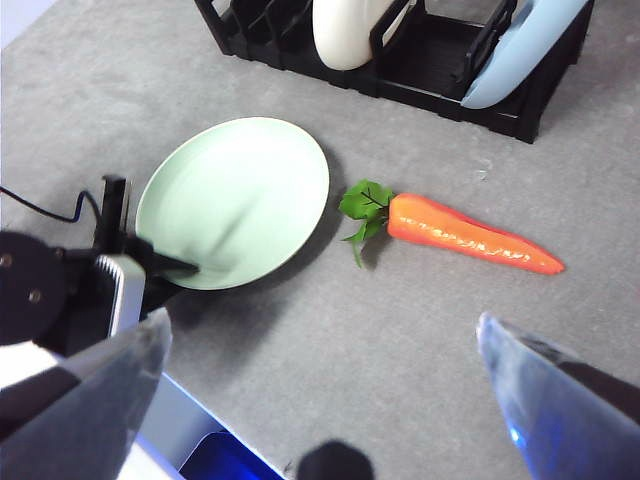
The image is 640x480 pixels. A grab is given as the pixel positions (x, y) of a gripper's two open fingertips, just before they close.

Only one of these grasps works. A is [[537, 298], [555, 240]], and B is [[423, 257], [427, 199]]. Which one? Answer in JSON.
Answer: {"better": "B", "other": "off_balance"}

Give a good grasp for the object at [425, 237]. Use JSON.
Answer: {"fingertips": [[463, 268], [479, 217]]}

